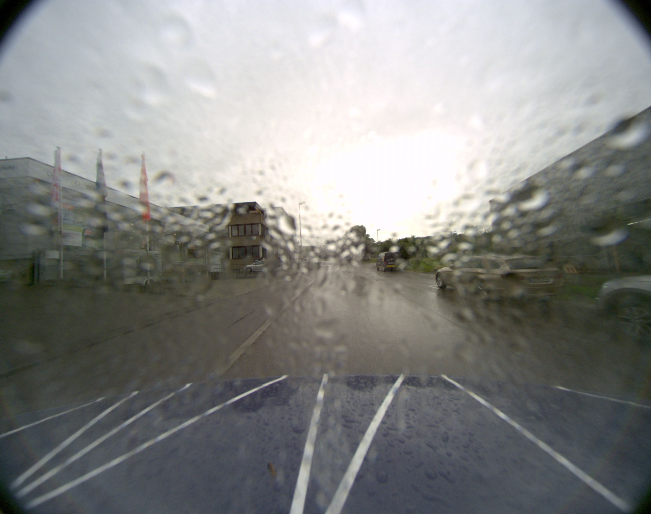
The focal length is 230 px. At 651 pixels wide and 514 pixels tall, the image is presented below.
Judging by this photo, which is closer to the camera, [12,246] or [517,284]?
[517,284]

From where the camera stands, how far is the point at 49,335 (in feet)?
16.9

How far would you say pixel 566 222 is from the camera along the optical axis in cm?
1910

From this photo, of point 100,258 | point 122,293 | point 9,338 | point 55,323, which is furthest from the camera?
point 100,258

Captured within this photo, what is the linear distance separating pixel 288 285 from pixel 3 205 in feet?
43.5

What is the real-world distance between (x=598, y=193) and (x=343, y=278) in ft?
62.5

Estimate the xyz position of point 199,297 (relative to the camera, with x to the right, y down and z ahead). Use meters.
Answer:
(-6.19, 1.83, 11.08)

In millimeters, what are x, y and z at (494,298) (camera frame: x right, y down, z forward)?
(5130, 1195, 7008)

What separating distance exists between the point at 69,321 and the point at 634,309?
1219 cm

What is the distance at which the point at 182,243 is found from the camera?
826 inches

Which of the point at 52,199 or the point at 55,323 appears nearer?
the point at 55,323

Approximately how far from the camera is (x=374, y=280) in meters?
15.4

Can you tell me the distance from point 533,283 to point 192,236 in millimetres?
23133

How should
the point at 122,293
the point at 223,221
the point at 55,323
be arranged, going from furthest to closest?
the point at 223,221
the point at 122,293
the point at 55,323

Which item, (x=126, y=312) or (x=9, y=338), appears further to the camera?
(x=126, y=312)

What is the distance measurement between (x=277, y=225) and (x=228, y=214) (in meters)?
10.8

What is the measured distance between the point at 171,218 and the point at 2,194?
9.13 metres

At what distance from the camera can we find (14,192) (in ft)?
33.2

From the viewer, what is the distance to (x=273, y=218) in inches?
1718

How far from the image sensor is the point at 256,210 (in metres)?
33.3

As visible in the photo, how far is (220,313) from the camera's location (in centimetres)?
755

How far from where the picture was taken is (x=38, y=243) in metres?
10.4

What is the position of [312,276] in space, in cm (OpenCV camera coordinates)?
(-136, 155, 2100)
